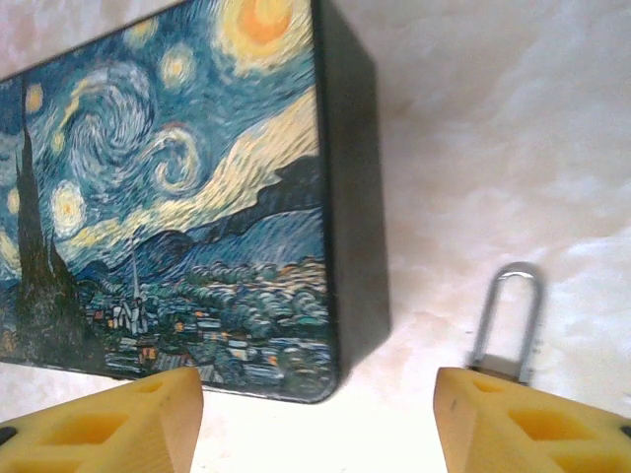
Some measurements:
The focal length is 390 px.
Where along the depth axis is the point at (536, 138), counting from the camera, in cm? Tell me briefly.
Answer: It's roughly 19.0 centimetres from the lens.
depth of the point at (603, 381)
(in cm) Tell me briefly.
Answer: Roughly 17.7 centimetres.
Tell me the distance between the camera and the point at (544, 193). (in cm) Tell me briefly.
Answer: Looks like 18.8 centimetres.
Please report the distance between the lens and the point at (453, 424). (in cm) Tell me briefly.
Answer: I'd say 8.3 centimetres.
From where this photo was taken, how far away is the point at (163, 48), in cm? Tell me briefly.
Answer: Approximately 18.1 centimetres.
